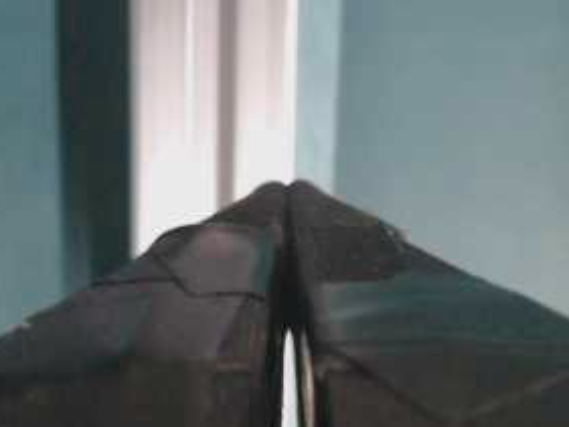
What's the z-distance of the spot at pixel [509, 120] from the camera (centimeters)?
28.1
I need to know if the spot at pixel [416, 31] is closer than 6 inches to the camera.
No.
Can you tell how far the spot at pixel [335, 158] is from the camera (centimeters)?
28.6
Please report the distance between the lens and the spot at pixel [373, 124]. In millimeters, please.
283
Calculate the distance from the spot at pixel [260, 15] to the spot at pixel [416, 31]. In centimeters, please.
6.6
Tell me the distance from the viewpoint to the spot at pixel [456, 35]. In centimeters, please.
27.5
